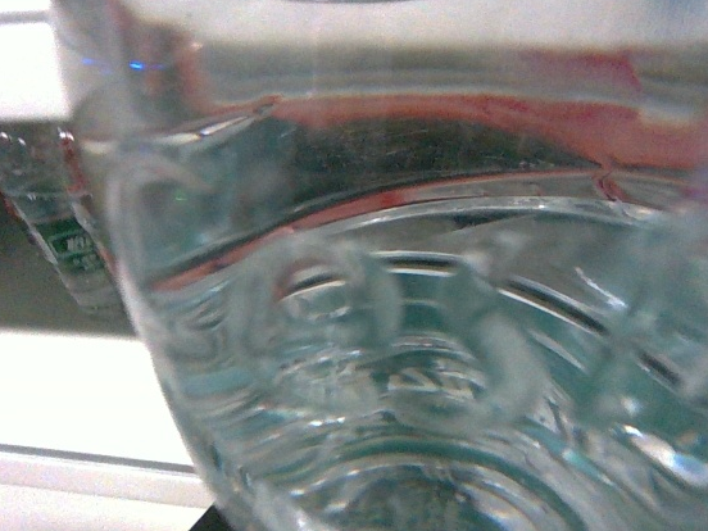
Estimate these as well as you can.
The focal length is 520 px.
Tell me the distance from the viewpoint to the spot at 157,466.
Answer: 14.2 in
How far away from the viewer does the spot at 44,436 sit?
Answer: 15.3 in
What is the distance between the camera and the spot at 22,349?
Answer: 18.0 in
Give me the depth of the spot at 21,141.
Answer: 14.3 in
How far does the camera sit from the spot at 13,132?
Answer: 14.1 in
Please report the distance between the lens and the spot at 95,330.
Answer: 18.3 in
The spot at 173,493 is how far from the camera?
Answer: 14.0 in
